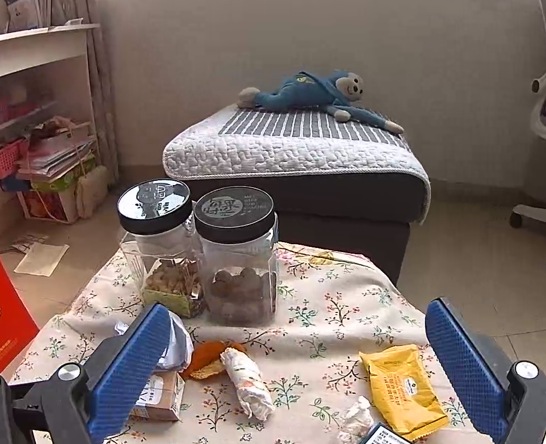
Depth of the crumpled tissue located at column 353, row 423 from the viewer?
Options: 25.9 cm | 13.6 cm
25.9 cm
Would you say the yellow wrapper located at column 402, row 383 sits under 20 cm away from the camera?
Options: Yes | No
No
What's the 3D distance the crumpled tissue located at column 353, row 423 to the yellow wrapper located at column 402, row 383?
Options: 12.1 cm | 8.6 cm | 6.1 cm
8.6 cm
